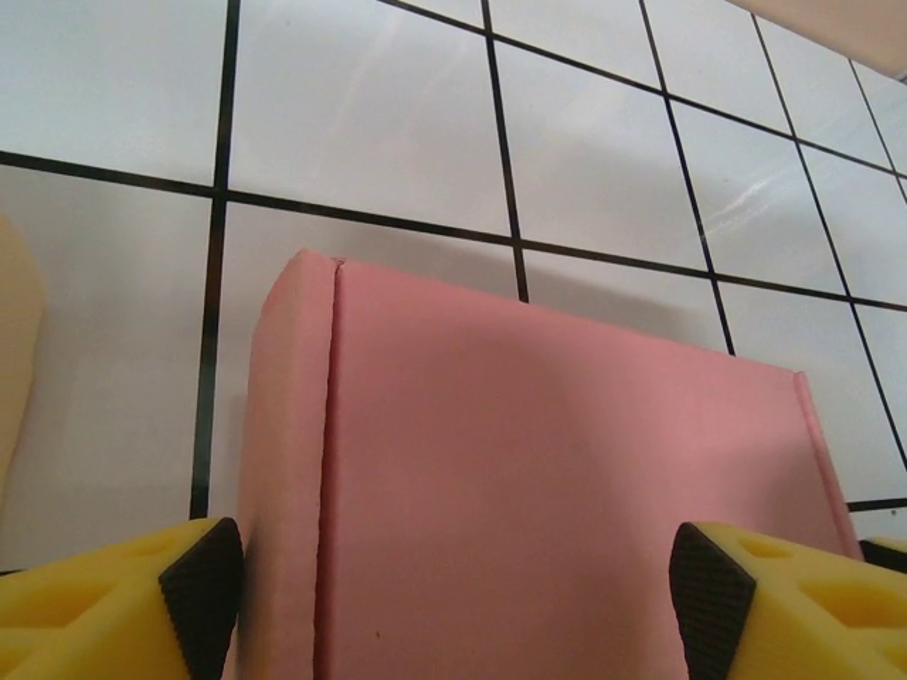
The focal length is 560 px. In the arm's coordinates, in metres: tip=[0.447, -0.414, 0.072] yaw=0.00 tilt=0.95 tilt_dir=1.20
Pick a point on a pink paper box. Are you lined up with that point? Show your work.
Pink paper box: at (567, 468)
Where the gripper would land if lowered vertically: (459, 547)
Error right in the image ~ 0.026 m
Error up in the image ~ 0.016 m
Image right, in the arm's axes = (cos(yaw), sin(yaw)) = (cos(0.00), sin(0.00)) = (1.000, 0.000)
Image up, in the arm's axes = (-sin(yaw), cos(yaw)) = (0.000, 1.000)
Move = error right * image right + error up * image up = 0.026 * (1.000, 0.000) + 0.016 * (0.000, 1.000) = (0.026, 0.016) m
Goal = tip + move = (0.447, -0.414) + (0.026, 0.016) = (0.473, -0.398) m
Length of the move = sqrt(0.026**2 + 0.016**2) = 0.031 m
Lined up (within 0.02 m)? 0.031 >= 0.02, so no
